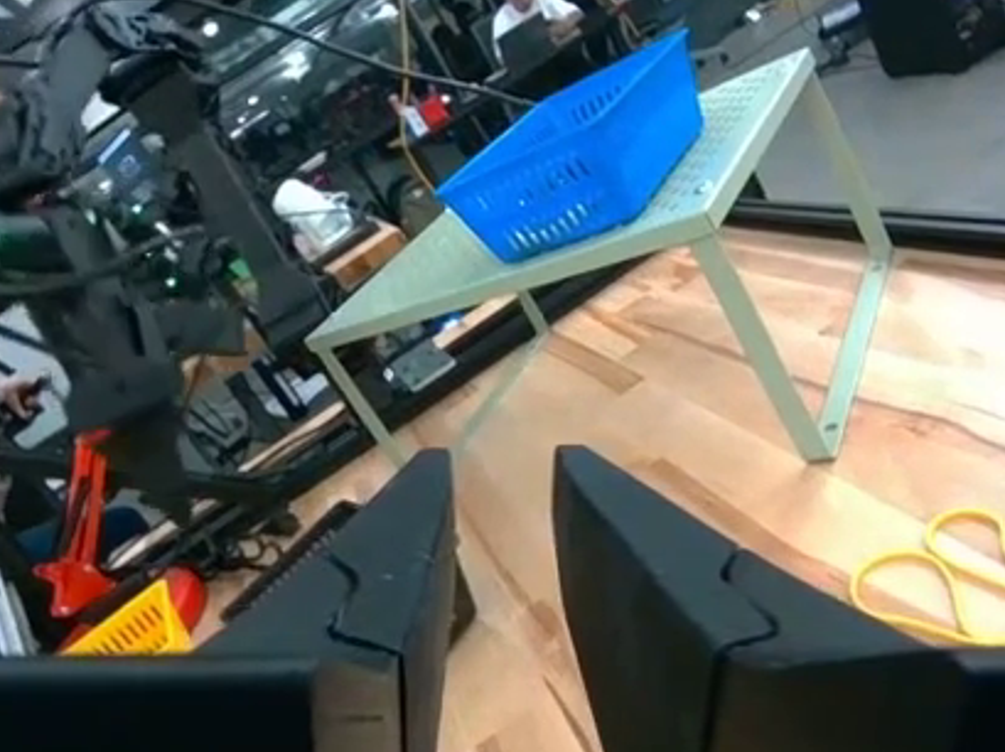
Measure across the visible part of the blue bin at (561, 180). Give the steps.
True span ~ 15.7 cm
Opposite edges: (464, 224), (696, 105)
Apparent span = sqrt((696 - 464)**2 + (224 - 105)**2) = 261 px
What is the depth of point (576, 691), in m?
0.378
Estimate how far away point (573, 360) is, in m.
0.690
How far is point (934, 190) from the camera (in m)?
2.548
